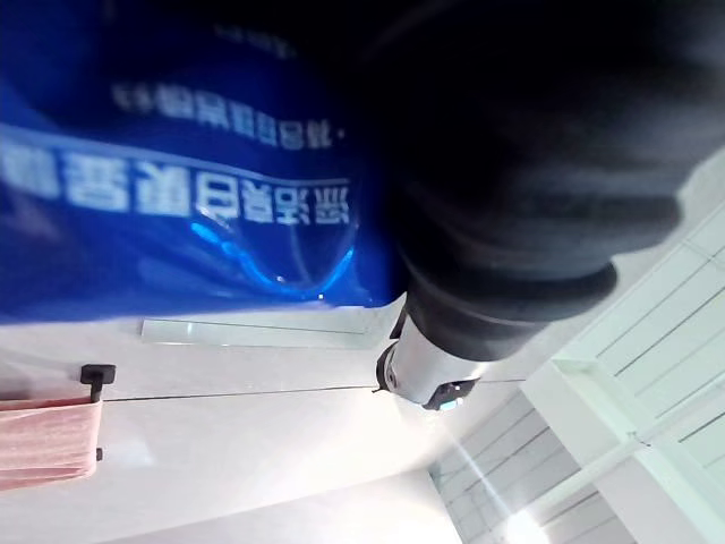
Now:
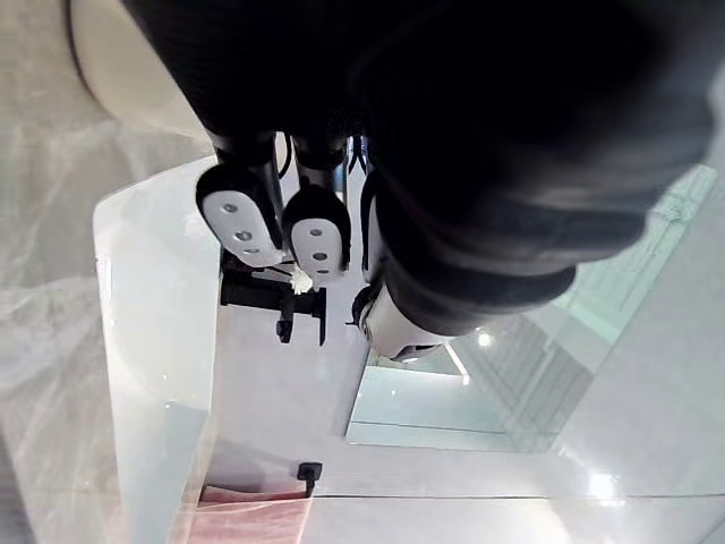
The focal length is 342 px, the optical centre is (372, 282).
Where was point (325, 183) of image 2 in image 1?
moved
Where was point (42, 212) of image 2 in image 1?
out of view
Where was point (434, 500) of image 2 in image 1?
[262, 395]
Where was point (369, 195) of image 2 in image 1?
on the gripper
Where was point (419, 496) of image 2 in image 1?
[245, 393]
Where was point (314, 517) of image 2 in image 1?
[112, 420]
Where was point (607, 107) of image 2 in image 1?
on the gripper
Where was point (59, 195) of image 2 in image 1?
out of view
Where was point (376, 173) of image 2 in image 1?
on the gripper
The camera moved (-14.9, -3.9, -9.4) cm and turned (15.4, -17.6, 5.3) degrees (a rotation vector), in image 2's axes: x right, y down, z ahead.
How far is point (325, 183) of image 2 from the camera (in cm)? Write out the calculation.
In image 1: it moved, so can't triangulate
Depth by eye ≈ 10.3 cm
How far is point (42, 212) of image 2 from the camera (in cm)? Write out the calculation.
In image 1: out of view, so can't triangulate
Depth by eye ≈ 12.8 cm
